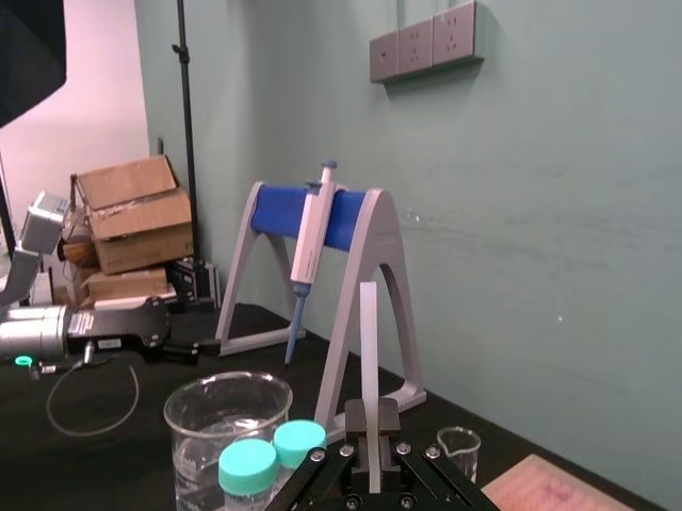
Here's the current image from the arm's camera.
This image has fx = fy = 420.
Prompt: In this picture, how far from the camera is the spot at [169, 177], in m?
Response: Around 1.78 m

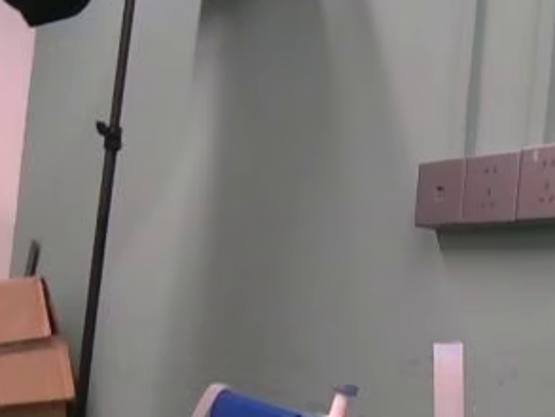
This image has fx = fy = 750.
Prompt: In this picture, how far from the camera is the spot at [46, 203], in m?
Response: Around 2.41 m

